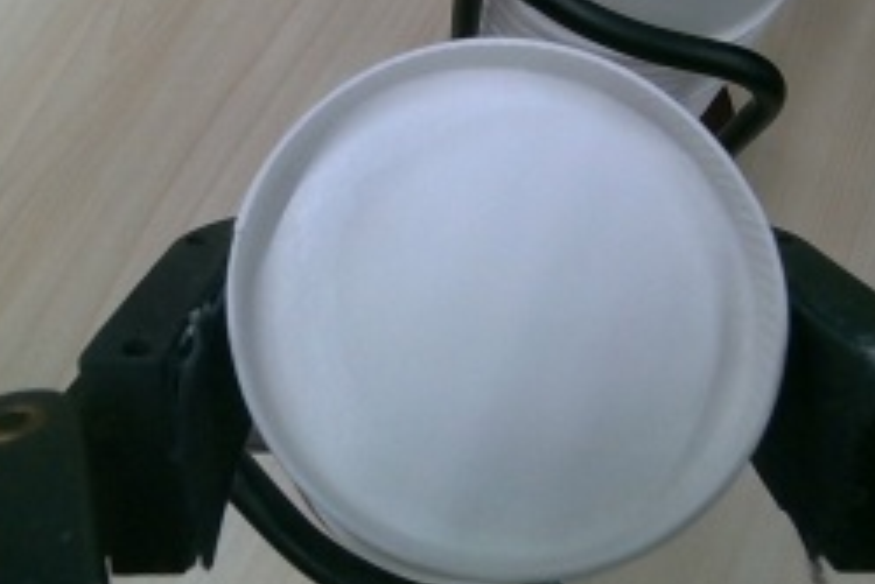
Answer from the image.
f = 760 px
> Is the white paper cup @ 509,288 more than 0.098 meters in width? Answer in JSON.
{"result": false}
> Depth of the white paper cup @ 509,288 from the viewer, in m? Answer in JSON.
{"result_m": 0.079}
